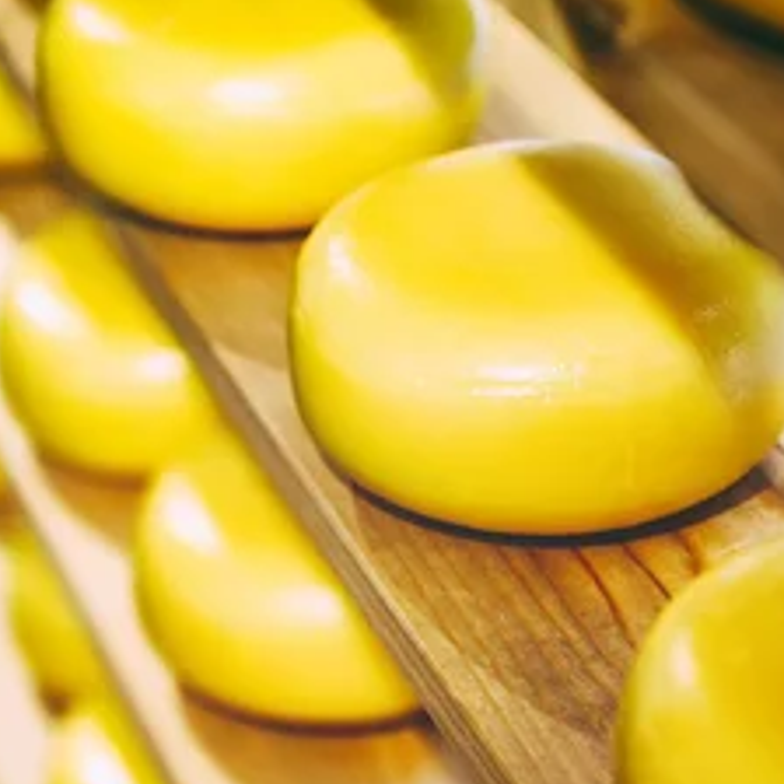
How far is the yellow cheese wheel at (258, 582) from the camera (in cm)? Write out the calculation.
Edges: (196, 450), (383, 727)
Real size ≈ 17.5 cm
Apparent size = √((383 - 196)² + (727 - 450)²) = 334 px
Focal length ≈ 2480 px
Depth = focal length × real size / apparent size = 2480 × 17.5 / 334 = 129.9 cm
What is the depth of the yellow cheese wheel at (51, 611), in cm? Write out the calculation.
Edges: (11, 537), (86, 701)
Real size ≈ 13.7 cm
Apparent size = √((86 - 11)² + (701 - 537)²) = 180 px
Depth = focal length × real size / apparent size = 2480 × 13.7 / 180 = 188.8 cm
